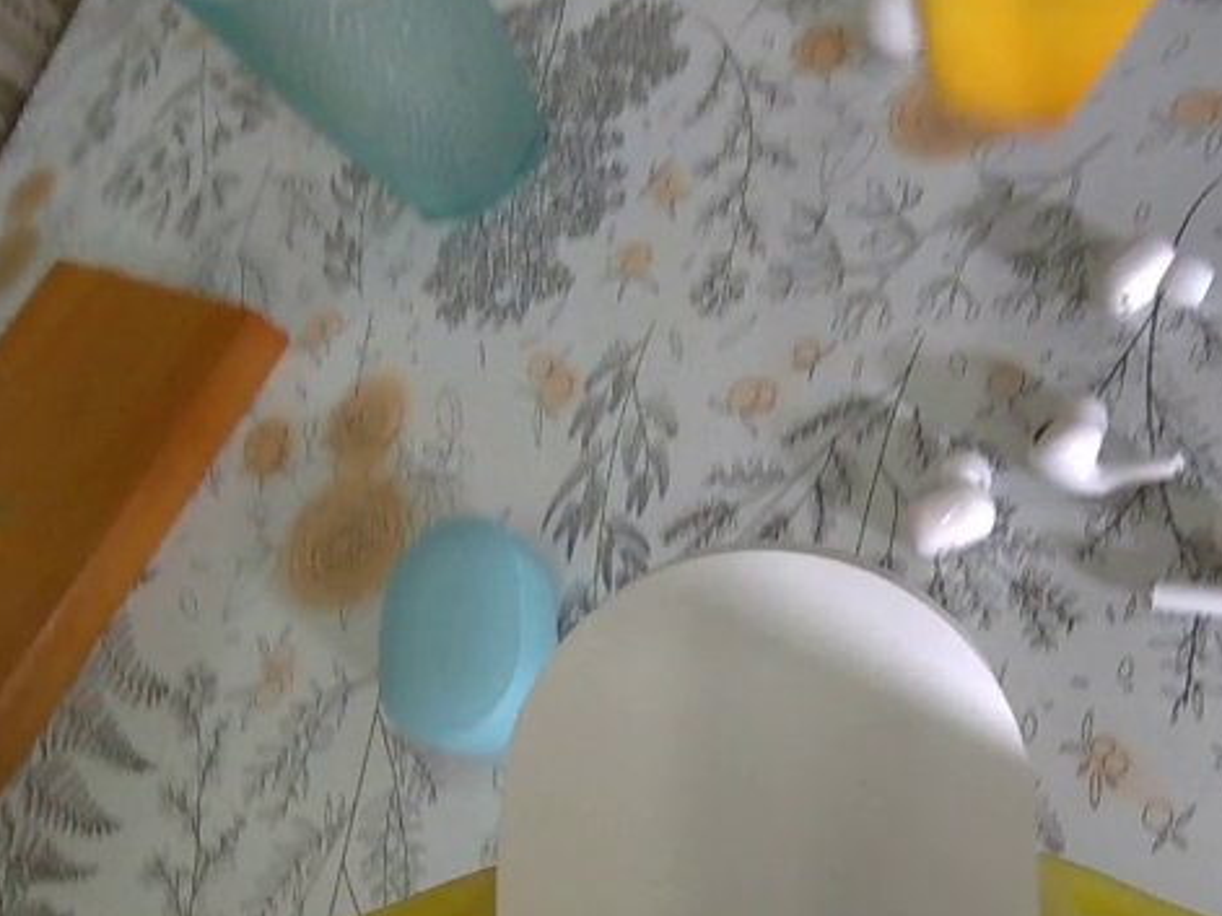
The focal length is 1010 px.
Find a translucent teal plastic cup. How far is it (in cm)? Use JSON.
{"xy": [369, 22], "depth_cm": 26.7}
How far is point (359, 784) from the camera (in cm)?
26.4
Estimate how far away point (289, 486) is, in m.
0.318
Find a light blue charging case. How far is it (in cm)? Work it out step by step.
Position in the image: (468, 631)
Edges: (412, 738), (510, 535)
Span in pixels = √((510 − 412)² + (738 − 535)²) = 225 px
True span ≈ 5.4 cm
Depth = focal length × true span / span in pixels = 1010 × 5.4 / 225 = 24.2 cm
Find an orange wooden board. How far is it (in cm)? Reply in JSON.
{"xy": [99, 411], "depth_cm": 33.9}
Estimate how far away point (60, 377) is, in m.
0.354
